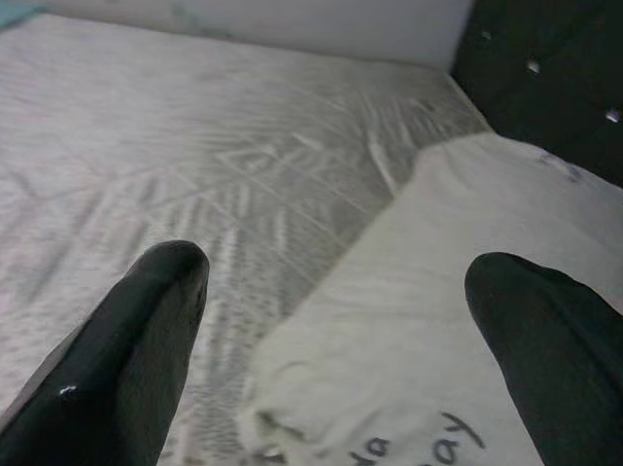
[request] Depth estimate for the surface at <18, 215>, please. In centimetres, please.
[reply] Depth: 58.8 centimetres.
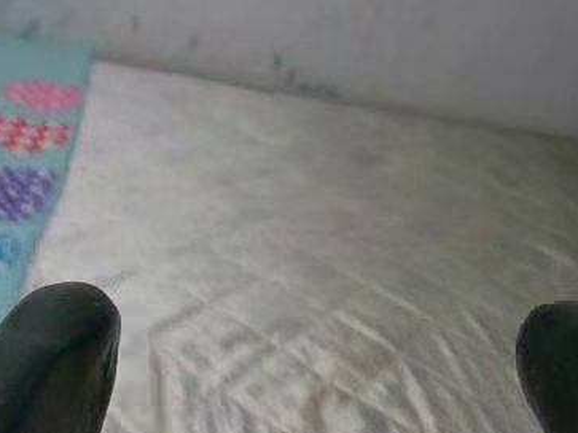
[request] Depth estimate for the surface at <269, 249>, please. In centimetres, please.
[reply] Depth: 88.1 centimetres.
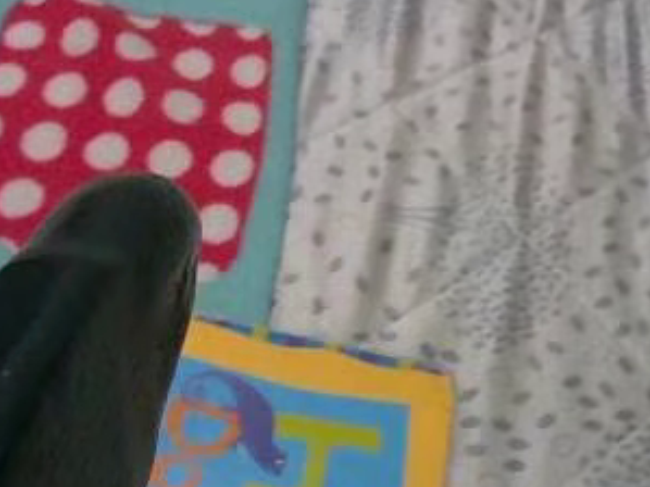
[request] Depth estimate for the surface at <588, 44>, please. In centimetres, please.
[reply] Depth: 48.2 centimetres.
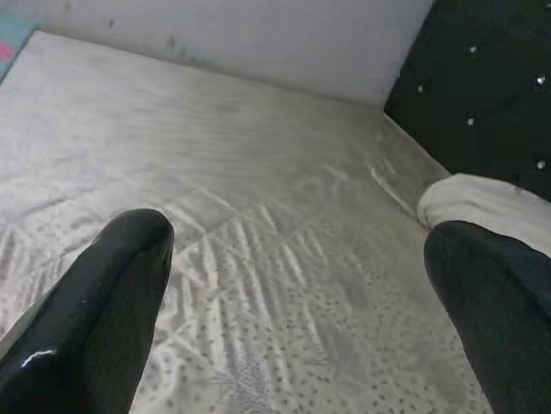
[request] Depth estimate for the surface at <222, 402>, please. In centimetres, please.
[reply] Depth: 46.9 centimetres.
